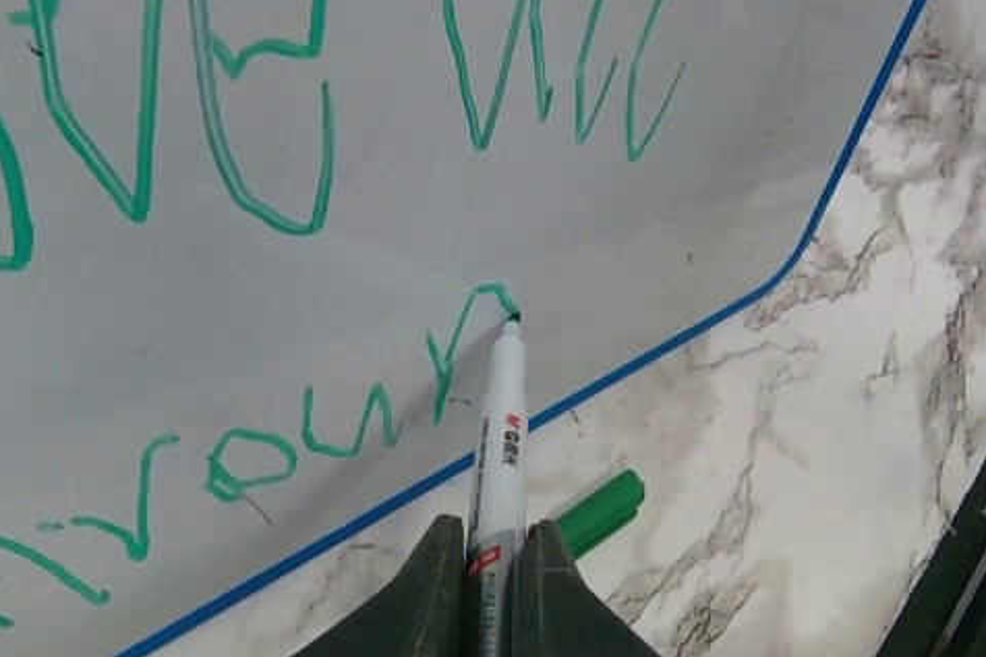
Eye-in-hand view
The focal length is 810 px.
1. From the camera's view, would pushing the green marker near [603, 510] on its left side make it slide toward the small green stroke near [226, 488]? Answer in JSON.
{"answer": "no"}
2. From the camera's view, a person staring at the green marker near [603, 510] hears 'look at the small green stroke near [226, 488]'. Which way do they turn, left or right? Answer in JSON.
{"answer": "left"}
